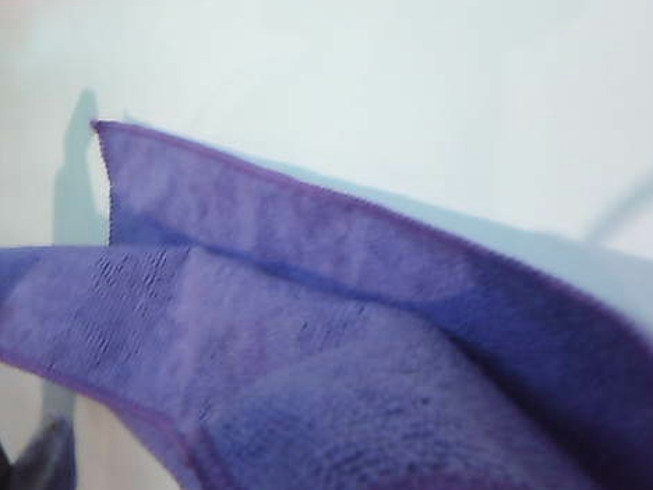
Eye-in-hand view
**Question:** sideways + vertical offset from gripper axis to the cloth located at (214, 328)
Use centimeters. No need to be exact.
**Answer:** 1 centimeter to the left / 7 centimeters down.

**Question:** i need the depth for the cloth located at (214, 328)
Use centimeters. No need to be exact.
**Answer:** Approx. 21 centimeters.

